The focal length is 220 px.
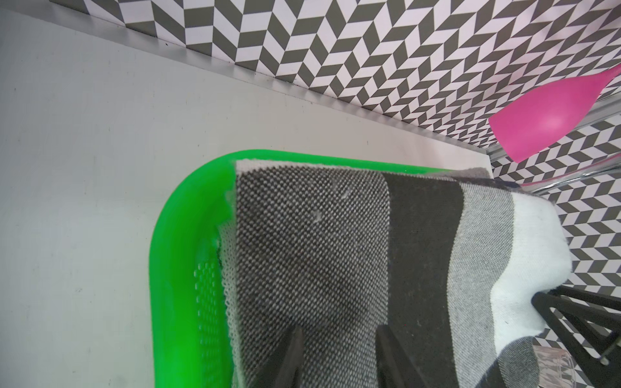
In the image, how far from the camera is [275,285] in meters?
0.094

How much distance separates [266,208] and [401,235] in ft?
0.276

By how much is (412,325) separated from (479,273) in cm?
9.5

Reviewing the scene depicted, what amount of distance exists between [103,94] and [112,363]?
0.738 ft

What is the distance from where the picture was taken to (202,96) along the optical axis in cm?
25.8

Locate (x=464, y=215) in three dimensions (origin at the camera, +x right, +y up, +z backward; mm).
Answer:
(113, -12, -167)

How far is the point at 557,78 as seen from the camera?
38.2 cm

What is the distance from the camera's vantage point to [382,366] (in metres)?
0.076

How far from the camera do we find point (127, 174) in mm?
205

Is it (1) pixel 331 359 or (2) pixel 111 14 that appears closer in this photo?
(1) pixel 331 359

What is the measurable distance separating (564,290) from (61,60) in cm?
54.0

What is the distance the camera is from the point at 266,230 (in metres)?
0.093

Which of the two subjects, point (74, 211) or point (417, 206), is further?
point (74, 211)

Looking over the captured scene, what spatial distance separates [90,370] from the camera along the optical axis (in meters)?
0.166

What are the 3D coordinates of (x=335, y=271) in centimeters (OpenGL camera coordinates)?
(0.9, -3.4, -10.9)

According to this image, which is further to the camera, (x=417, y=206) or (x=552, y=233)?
(x=552, y=233)

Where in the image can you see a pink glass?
[554, 117]

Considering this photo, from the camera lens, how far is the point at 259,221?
0.301ft
